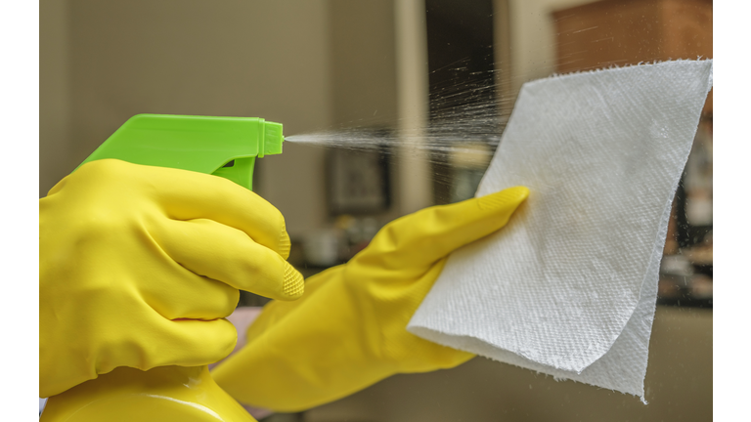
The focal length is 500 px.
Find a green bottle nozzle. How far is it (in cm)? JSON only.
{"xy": [195, 144], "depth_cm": 26.1}
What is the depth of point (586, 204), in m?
0.289
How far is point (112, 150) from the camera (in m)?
0.259
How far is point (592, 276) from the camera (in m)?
0.273
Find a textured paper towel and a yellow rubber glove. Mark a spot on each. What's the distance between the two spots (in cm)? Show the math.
Textured paper towel: pixel (575, 228), depth: about 29.1 cm
Yellow rubber glove: pixel (359, 313), depth: about 38.5 cm
Offset across the image: about 14.5 cm
Depth offset = 38.5 - 29.1 = 9.4 cm
Total distance = sqrt(offset across the image^2 + depth offset^2) = sqrt(14.5^2 + 9.4^2) = 17.3 cm
